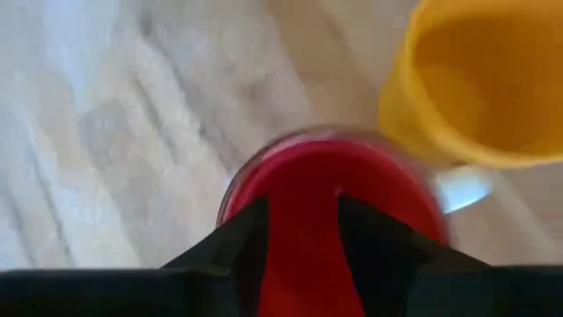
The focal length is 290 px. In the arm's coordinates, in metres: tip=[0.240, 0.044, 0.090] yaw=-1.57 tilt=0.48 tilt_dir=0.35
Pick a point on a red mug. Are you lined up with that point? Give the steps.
Red mug: at (330, 211)
Going straight down, the gripper lands at: (320, 197)
Error right in the picture ≈ 0.008 m
Error up in the picture ≈ -0.002 m
Picture right, in the arm's axes = (cos(yaw), sin(yaw)) = (cos(-1.57), sin(-1.57)) = (0.001, -1.000)
Picture up, in the arm's axes = (-sin(yaw), cos(yaw)) = (1.000, 0.001)
Move = error right · picture right + error up · picture up = 0.008 · (0.001, -1.000) + (-0.002) · (1.000, 0.001) = (-0.002, -0.008) m
Goal = tip + move = (0.240, 0.044) + (-0.002, -0.008) = (0.238, 0.036) m
Length of the move = √((-0.002)² + (-0.008)²) = 0.008 m
Lined up (within 0.02 m)? 0.008 < 0.02, so yes
